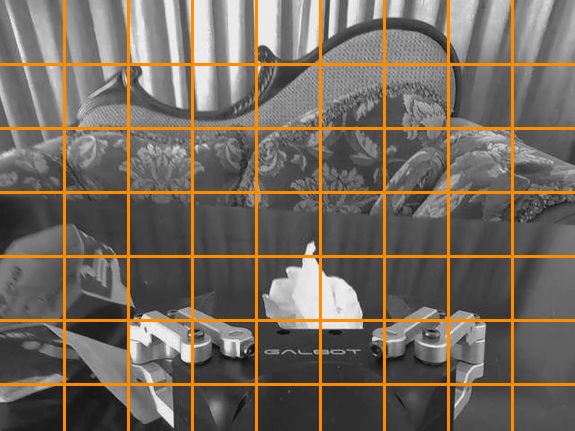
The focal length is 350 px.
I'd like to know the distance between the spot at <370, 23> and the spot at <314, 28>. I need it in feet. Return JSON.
{"result_ft": 1.8}
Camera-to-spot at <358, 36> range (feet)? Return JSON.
{"result_ft": 4.5}
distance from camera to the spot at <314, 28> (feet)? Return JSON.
{"result_ft": 6.0}
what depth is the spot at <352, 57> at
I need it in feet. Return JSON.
{"result_ft": 4.5}
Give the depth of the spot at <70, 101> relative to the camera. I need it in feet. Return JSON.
{"result_ft": 6.9}
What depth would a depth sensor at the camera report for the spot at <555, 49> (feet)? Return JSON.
{"result_ft": 6.0}
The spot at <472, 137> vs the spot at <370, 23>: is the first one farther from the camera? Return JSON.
{"result": false}
